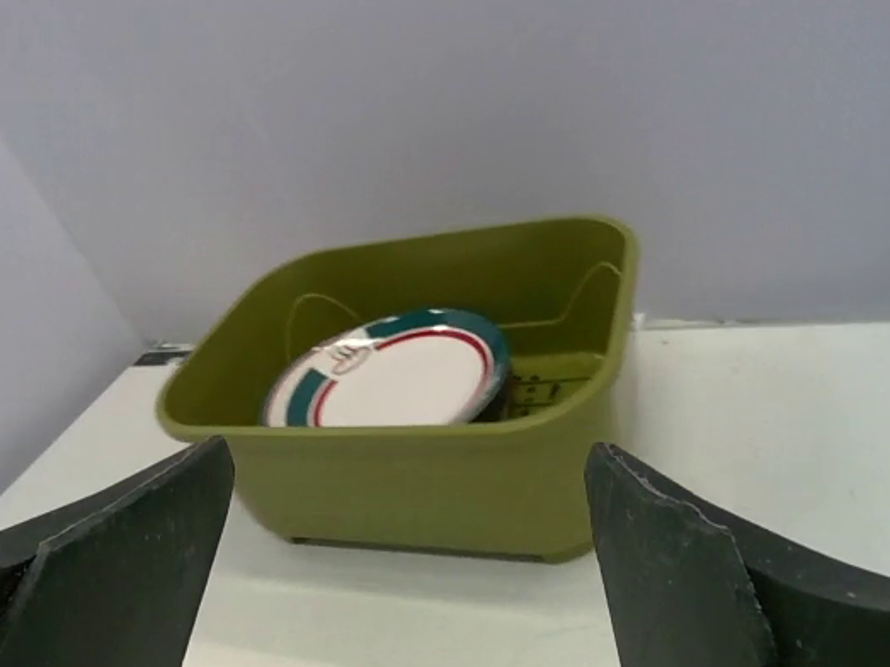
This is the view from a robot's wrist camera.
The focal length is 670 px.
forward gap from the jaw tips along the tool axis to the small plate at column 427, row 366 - 0.299 m
